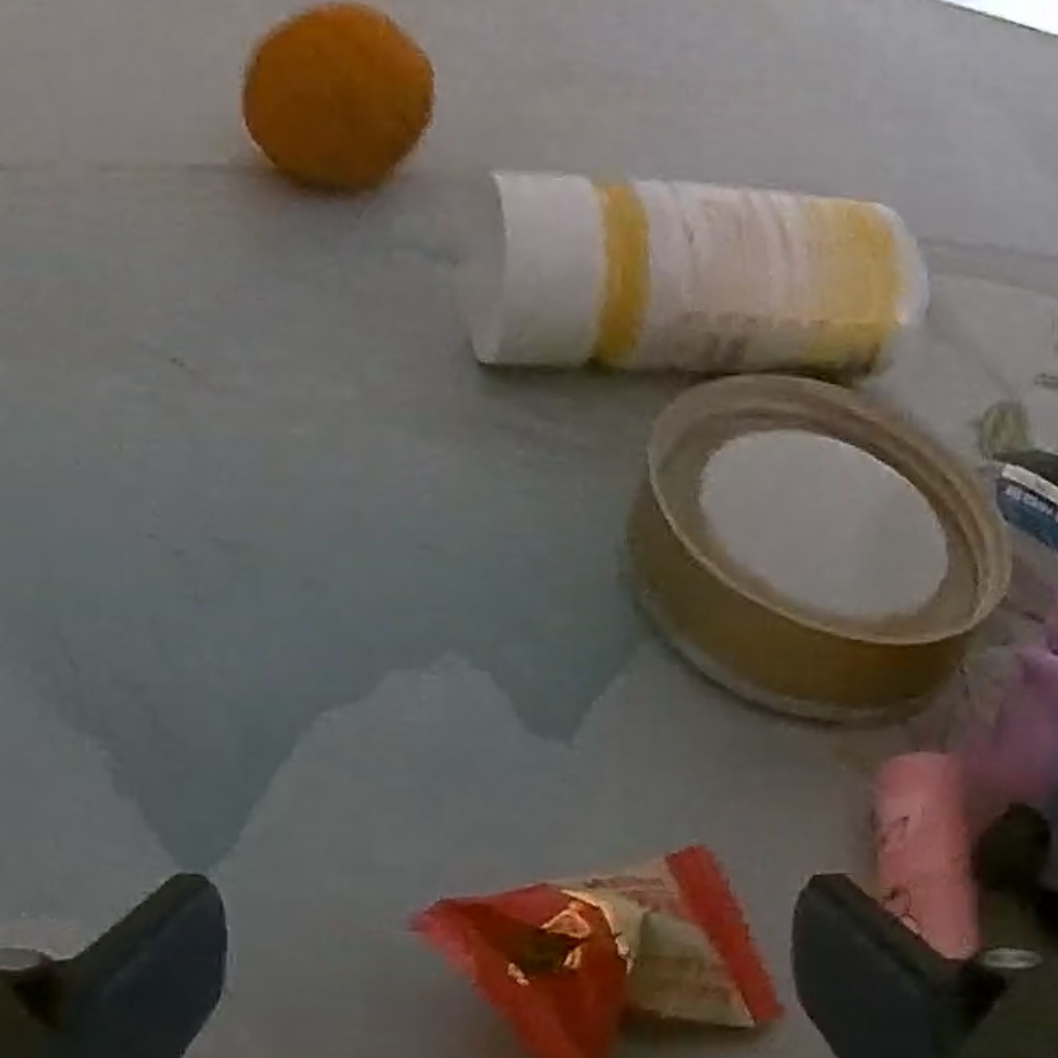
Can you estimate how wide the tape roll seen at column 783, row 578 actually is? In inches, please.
The real-world width of the tape roll seen at column 783, row 578 is close to 2.8 in.
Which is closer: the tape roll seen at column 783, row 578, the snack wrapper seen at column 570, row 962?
In the comparison between the tape roll seen at column 783, row 578 and the snack wrapper seen at column 570, row 962, the closer to the camera is the snack wrapper.
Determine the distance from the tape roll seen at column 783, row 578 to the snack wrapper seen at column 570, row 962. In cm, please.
The segment joining the tape roll seen at column 783, row 578 and the snack wrapper seen at column 570, row 962 has a length of 9.4 cm.
